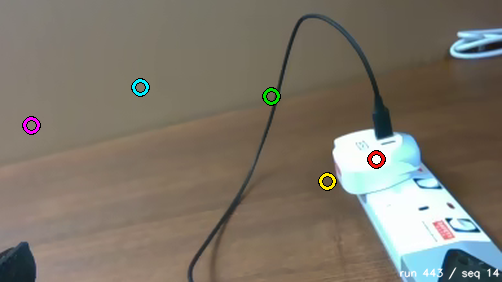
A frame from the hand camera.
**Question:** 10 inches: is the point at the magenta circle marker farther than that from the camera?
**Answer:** Yes.

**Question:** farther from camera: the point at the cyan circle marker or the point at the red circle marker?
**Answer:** The point at the cyan circle marker.

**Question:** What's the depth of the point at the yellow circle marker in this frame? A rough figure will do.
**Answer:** ~17 inches.

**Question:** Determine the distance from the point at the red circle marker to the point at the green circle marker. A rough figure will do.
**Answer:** ~12 inches.

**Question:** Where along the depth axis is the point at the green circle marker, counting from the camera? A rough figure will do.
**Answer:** ~25 inches.

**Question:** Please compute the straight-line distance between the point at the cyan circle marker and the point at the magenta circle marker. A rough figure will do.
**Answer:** ~7 inches.

